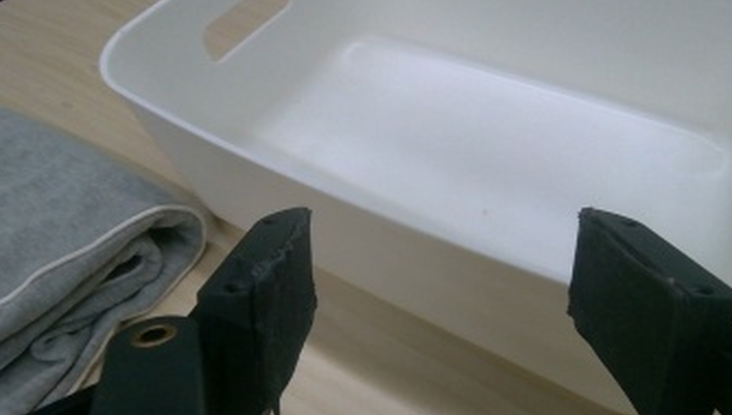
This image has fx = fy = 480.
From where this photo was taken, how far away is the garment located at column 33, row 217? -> 24.2 cm.
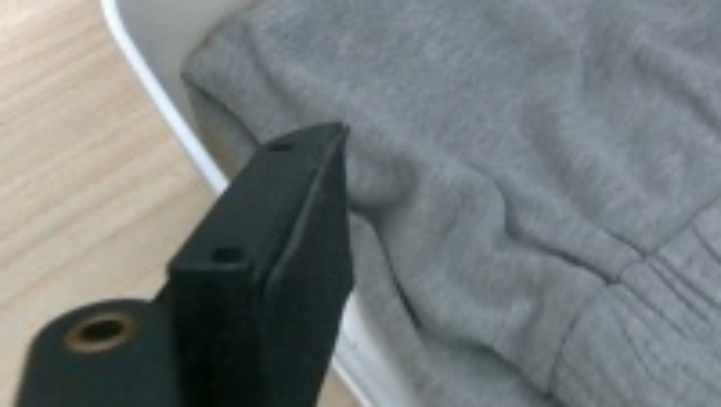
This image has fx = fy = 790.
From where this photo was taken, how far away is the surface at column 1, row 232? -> 25.1 cm.
